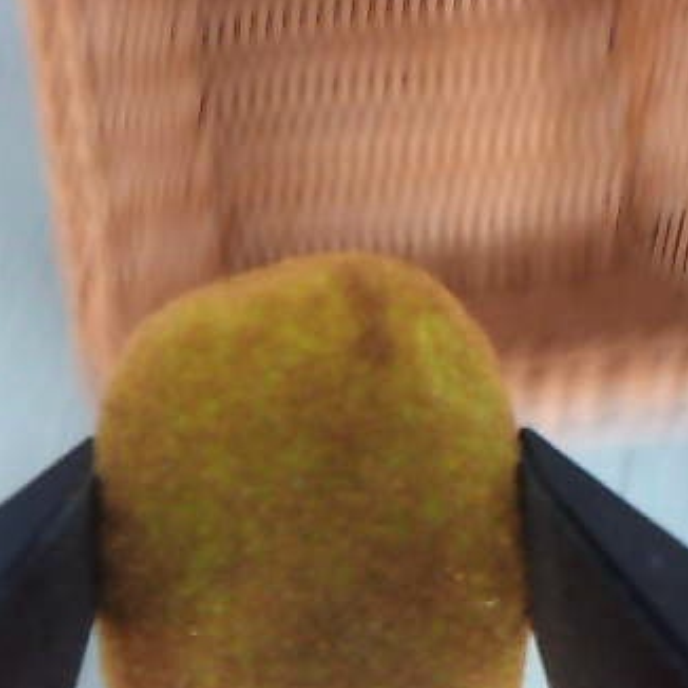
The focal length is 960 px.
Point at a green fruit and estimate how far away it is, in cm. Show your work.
Position in the image: (309, 446)
Edges: (102, 495), (516, 495)
Apparent size = 516 − 102 = 414 px
Real size ≈ 4.7 cm
Distance = focal length × real size / apparent size = 960 × 4.7 / 414 = 10.9 cm
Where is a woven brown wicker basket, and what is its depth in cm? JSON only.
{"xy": [530, 72], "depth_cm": 29.4}
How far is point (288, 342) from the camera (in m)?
0.108
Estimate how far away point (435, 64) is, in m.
0.297
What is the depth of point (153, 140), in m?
0.281
